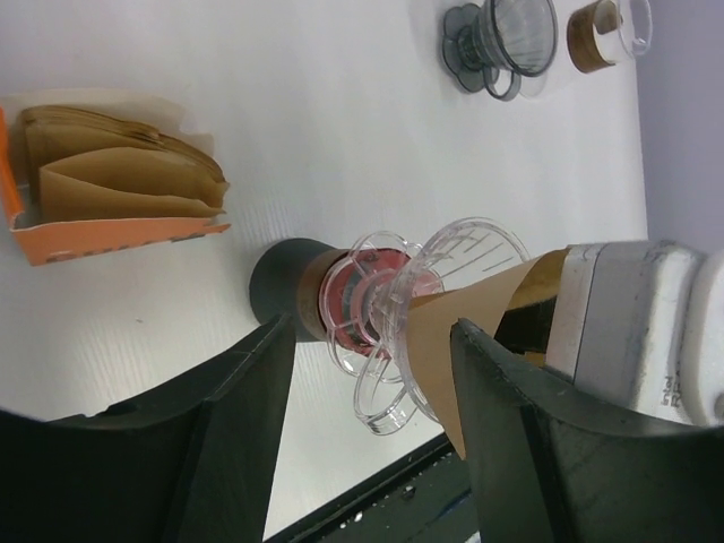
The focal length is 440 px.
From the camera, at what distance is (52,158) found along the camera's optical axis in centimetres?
20.8

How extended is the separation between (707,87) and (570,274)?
837 mm

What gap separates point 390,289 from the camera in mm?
236

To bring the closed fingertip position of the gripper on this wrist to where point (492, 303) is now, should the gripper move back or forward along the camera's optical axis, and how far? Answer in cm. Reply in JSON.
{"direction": "forward", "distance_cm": 3.1}

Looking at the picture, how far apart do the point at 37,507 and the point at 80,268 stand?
30.6 cm

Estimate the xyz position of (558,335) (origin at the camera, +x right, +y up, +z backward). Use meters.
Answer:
(0.042, -0.014, -0.096)

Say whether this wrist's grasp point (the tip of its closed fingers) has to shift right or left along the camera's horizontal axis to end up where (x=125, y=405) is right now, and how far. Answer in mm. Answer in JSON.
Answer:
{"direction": "left", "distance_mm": 43}

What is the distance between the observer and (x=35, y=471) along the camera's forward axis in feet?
0.14

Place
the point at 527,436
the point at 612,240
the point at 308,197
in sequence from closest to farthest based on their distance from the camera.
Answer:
1. the point at 527,436
2. the point at 308,197
3. the point at 612,240

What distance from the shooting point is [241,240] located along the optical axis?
362 millimetres

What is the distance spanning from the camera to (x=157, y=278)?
0.33 meters

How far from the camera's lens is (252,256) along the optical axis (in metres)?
0.37

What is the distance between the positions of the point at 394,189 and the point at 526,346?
0.31m

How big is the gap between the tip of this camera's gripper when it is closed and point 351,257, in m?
0.14

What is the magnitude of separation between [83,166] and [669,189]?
0.88 metres

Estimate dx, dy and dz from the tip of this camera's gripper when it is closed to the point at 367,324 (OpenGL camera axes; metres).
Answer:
(-0.001, -0.011, -0.109)

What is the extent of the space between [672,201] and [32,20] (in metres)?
0.91

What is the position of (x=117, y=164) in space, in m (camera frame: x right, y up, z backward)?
(-0.127, 0.054, -0.222)

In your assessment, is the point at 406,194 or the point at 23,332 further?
the point at 406,194

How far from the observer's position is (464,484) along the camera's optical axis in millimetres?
522

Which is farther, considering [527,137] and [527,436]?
[527,137]

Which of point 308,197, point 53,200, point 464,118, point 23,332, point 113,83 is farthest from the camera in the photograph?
point 464,118

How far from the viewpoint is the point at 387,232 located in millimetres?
445

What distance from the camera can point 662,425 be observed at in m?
0.06

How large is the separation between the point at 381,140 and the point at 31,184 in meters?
0.30

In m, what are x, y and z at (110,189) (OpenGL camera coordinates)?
(-0.126, 0.040, -0.214)
